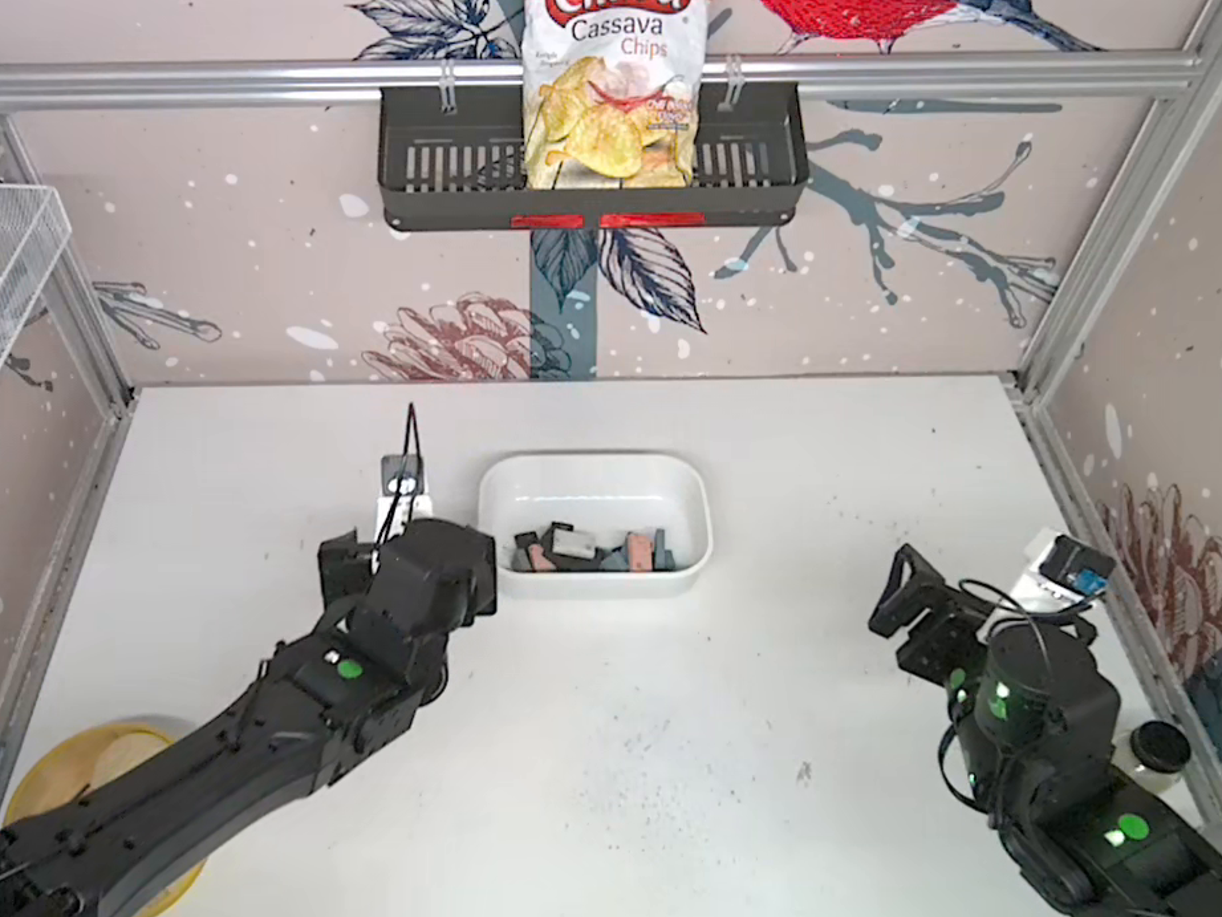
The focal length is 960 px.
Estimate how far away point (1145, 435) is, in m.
1.10
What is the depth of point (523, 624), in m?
0.99
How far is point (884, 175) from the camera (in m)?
1.08
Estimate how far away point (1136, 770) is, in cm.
82.3
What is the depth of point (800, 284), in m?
1.19
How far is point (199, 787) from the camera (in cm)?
50.2
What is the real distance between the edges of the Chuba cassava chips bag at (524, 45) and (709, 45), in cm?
16.8
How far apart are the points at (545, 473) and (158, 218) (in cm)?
52.8
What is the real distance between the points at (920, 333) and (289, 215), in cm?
79.3
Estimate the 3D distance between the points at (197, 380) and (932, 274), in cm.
94.1
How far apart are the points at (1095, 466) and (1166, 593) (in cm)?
18.5
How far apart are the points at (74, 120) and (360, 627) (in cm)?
68.7
